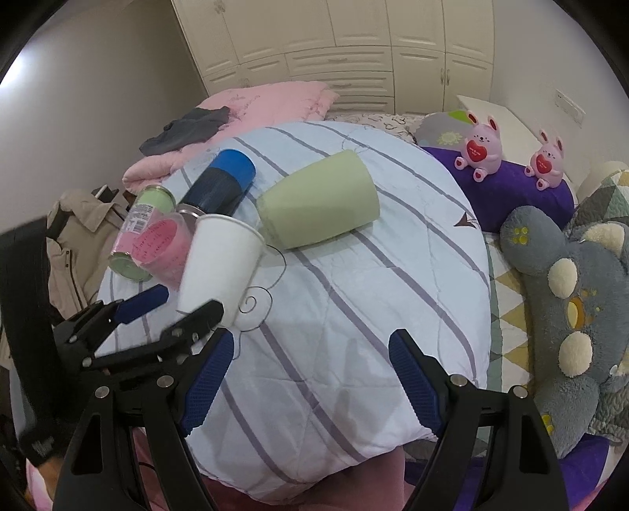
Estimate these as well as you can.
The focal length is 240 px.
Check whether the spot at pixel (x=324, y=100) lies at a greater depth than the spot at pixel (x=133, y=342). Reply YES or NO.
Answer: YES
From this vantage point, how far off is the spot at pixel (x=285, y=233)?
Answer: about 8.4in
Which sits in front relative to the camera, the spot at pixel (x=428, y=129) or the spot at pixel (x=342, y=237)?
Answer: the spot at pixel (x=342, y=237)
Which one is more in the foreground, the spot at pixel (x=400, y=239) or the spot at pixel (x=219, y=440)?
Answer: the spot at pixel (x=219, y=440)
